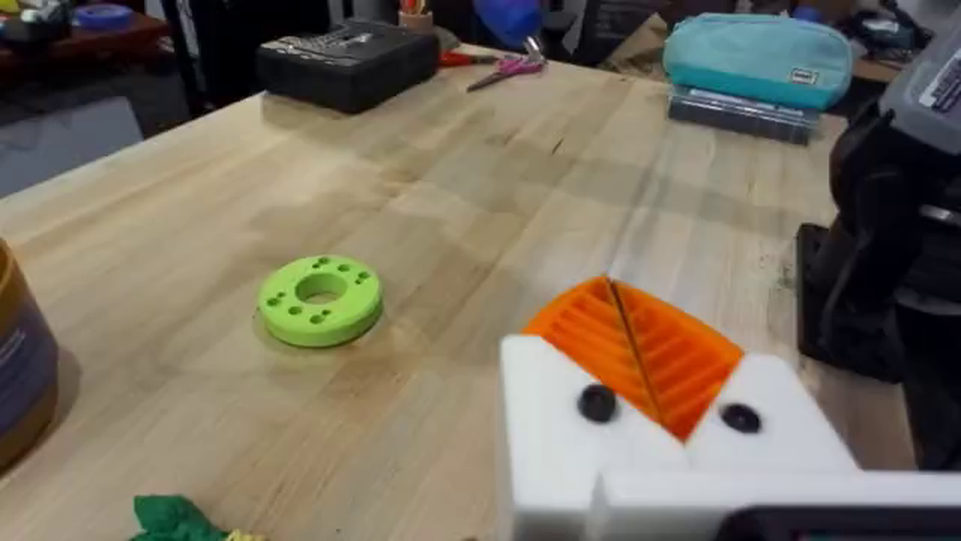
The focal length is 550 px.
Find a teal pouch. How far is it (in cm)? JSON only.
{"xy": [772, 59], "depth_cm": 71.3}
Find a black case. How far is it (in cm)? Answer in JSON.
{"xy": [349, 68], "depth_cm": 69.5}
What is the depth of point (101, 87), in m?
1.34
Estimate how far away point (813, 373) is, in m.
0.39
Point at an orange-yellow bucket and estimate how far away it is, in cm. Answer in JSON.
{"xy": [27, 344], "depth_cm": 29.4}
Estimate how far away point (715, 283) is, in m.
0.47
